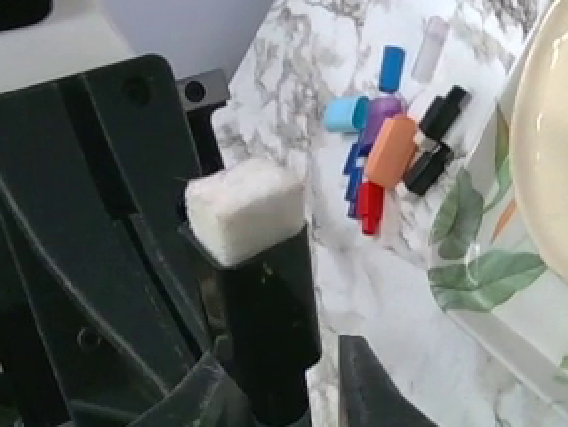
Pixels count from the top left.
Operator: Tell me the distance from the viewpoint to point [340, 34]. Roughly is fine.
Robot: It's 611 mm away.
Operator: Find the depth of point [521, 197]. Roughly is fine.
Robot: Its depth is about 358 mm.
Operator: What's the distance to point [425, 368] from the camera position? Roughly is fine.
Robot: Its depth is about 407 mm.
Operator: Identify the one closer to the camera: point [236, 128] or point [454, 388].
Robot: Closer: point [454, 388]
Operator: What's the depth to point [565, 170]? Roughly is fine.
Robot: 348 mm or so.
Operator: Checking: how far is point [521, 197] from point [565, 170]? Roughly is fine.
Robot: Best guess: 23 mm.
Operator: Compute the depth of point [321, 290] in camera coordinates. Roughly is fine.
Robot: 519 mm.
